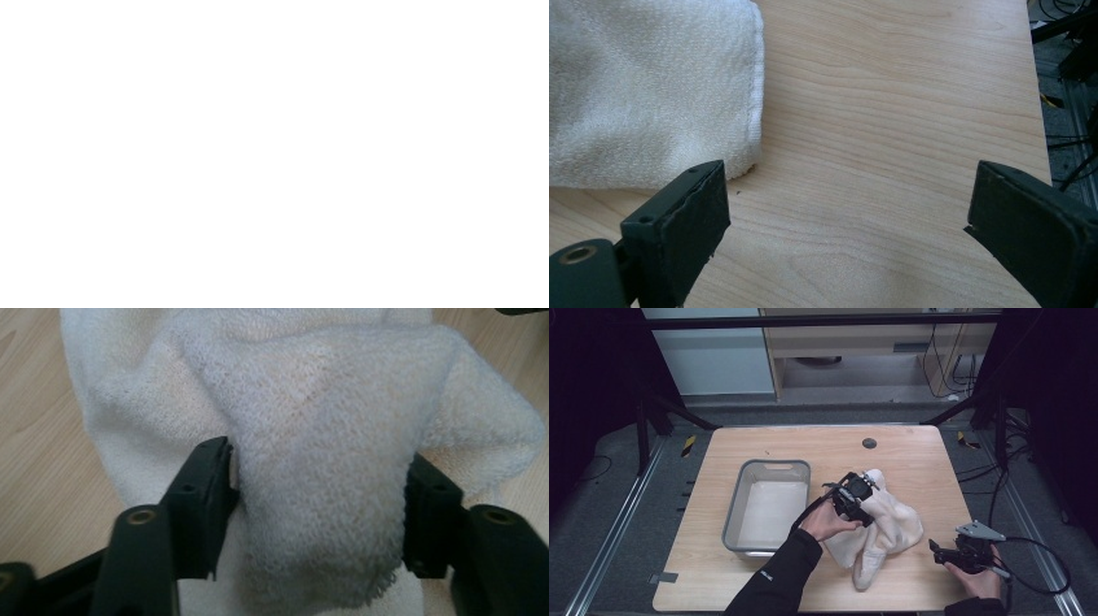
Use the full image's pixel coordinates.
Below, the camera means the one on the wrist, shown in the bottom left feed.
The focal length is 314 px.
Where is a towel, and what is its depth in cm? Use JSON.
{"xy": [309, 400], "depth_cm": 8.3}
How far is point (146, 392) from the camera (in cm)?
11.0
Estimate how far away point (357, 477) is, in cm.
7.6
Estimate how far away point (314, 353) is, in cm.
8.5
